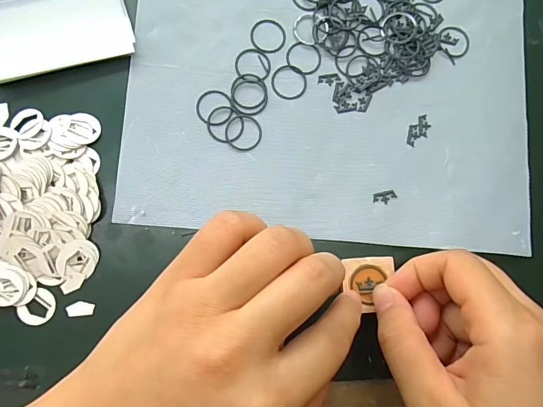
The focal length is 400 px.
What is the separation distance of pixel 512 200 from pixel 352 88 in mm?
114

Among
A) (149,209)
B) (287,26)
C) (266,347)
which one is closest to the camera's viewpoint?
(266,347)

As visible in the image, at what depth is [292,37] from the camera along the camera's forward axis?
236 mm

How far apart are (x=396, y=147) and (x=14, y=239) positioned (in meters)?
0.210

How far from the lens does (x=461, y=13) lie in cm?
24.8

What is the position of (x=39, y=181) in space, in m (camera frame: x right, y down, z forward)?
(-0.120, -0.011, 0.206)

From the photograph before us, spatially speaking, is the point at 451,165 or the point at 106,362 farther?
the point at 451,165

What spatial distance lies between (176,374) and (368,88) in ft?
0.604

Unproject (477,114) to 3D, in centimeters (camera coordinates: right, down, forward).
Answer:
(12.3, -5.4, 23.9)

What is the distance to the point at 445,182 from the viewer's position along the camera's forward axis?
0.755 ft

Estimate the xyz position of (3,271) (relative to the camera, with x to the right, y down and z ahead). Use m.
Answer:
(-0.134, 0.034, 0.200)

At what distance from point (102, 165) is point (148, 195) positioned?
0.030 m

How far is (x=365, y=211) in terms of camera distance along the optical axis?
22.5 centimetres

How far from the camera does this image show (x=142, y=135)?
0.220 meters

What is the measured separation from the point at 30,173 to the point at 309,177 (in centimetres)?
14.7

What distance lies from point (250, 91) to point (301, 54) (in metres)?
0.039

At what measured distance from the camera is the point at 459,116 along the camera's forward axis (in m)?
0.238

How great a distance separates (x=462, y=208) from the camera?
0.227 m

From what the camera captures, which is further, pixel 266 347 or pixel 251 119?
pixel 251 119

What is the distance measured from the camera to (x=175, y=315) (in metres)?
0.151

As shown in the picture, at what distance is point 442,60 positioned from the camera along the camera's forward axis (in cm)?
24.2

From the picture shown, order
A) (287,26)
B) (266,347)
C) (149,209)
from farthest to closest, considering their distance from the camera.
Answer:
(287,26), (149,209), (266,347)

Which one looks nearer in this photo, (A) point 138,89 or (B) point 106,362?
(B) point 106,362
